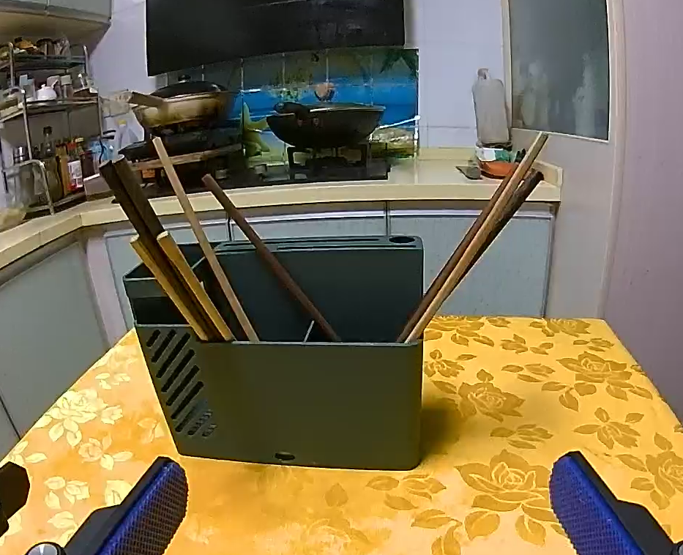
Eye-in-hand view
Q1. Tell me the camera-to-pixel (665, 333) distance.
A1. Its depth is about 726 mm.

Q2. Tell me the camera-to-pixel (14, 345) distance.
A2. Its depth is about 810 mm.

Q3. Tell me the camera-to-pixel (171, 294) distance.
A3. Its depth is about 274 mm.

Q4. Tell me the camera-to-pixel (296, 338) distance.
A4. Its depth is about 338 mm.

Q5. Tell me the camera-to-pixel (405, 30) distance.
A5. Its depth is about 1339 mm.

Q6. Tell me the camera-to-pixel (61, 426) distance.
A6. Its depth is about 392 mm.

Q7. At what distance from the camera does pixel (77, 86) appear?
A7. It's about 1324 mm away.

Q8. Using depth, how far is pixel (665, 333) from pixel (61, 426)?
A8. Straight line: 1004 mm.

